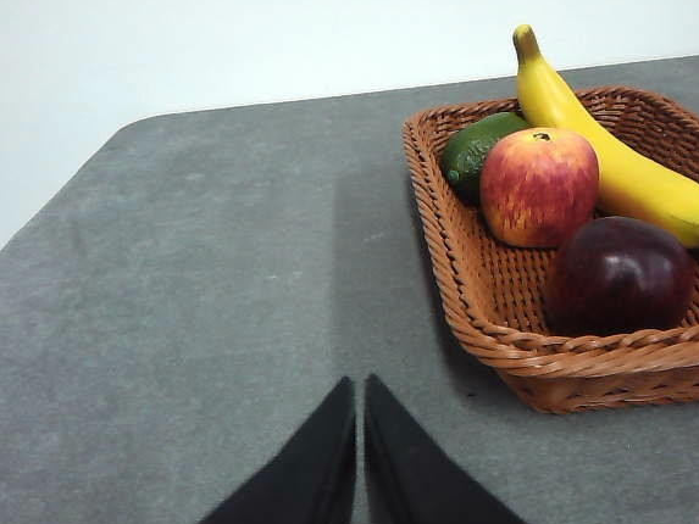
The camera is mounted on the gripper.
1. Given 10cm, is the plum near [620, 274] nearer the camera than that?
No.
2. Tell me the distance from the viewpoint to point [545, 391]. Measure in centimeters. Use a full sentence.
Point [545, 391] is at a depth of 22.9cm.
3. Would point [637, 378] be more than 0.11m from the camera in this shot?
Yes.
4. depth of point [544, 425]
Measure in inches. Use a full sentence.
From the viewpoint of this photo, point [544, 425] is 9.8in away.
